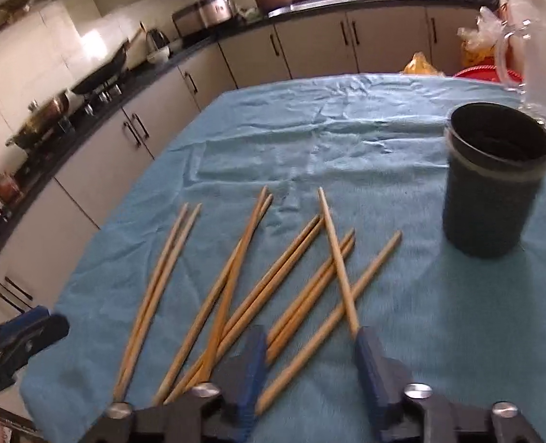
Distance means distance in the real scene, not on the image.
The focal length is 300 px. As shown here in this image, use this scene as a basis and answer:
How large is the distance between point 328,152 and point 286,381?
0.26 meters

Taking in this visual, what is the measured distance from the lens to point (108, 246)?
36.8cm

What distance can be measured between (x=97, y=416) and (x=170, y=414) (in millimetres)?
230

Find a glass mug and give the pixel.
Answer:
(541, 73)

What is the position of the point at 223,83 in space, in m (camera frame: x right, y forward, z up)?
(-0.294, 1.536, 0.781)

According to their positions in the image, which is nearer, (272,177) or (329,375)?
(329,375)

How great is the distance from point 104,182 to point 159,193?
754 millimetres

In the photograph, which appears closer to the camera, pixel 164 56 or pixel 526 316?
pixel 526 316

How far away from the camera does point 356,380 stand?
0.17m

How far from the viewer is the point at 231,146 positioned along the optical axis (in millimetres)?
427

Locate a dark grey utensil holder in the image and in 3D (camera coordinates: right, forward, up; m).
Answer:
(491, 179), at (0.127, 0.140, 0.029)

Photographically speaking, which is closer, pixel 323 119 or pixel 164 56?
pixel 323 119

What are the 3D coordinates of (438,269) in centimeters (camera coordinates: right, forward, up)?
(12.6, 19.8, -3.4)

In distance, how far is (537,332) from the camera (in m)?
0.13

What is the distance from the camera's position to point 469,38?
0.79 m

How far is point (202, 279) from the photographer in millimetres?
272

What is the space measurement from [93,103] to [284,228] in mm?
1258

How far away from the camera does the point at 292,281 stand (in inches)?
9.33

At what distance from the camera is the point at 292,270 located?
24.4 centimetres
